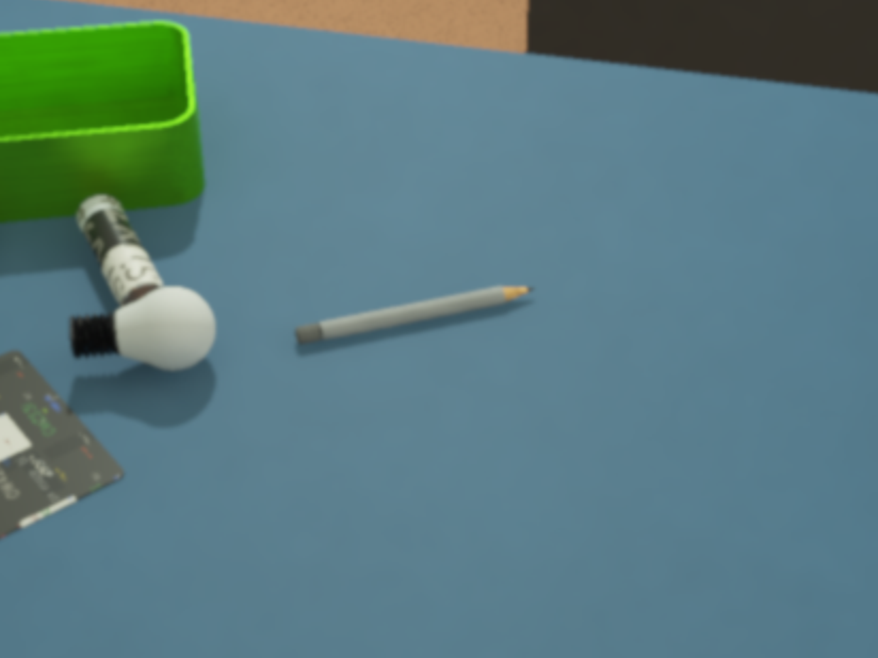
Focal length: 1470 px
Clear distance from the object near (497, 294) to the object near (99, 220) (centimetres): 5 cm
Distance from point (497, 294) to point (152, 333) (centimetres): 14 cm
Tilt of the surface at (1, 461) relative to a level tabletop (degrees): 0 deg
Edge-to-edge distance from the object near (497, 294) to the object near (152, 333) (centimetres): 3 cm
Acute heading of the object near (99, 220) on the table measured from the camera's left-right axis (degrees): 65 deg
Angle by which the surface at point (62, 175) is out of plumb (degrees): 0 deg
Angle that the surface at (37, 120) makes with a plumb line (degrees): 90 deg
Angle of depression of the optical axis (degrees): 40 deg
